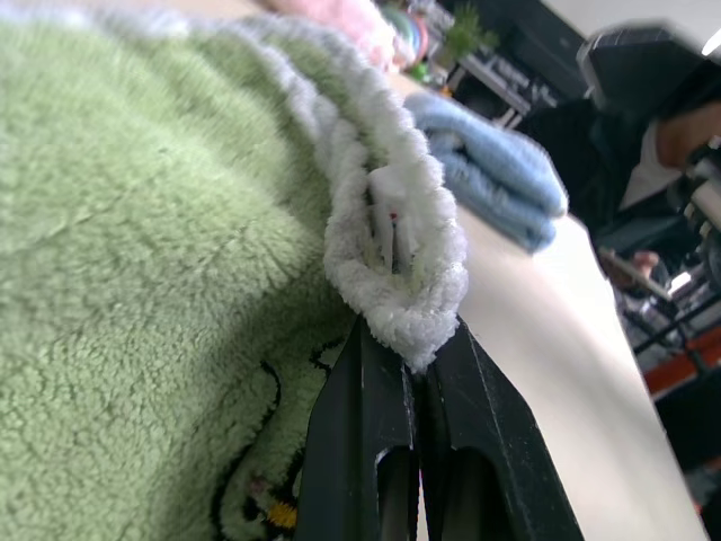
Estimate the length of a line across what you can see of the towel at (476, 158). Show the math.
Actual span ≈ 14.8 cm
Edges: (413, 114), (559, 216)
Span in pixels = √((559 − 413)² + (216 − 114)²) = 178 px
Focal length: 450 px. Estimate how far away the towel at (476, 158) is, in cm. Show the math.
Distance = focal length × actual span ÷ span in pixels = 450 × 14.8 ÷ 178 = 37.4 cm
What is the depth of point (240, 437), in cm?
7.7
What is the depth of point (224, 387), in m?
0.078
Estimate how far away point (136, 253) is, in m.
0.070
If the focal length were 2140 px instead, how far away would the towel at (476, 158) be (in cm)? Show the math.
Distance = focal length × actual span ÷ span in pixels = 2140 × 14.8 ÷ 178 = 177.9 cm
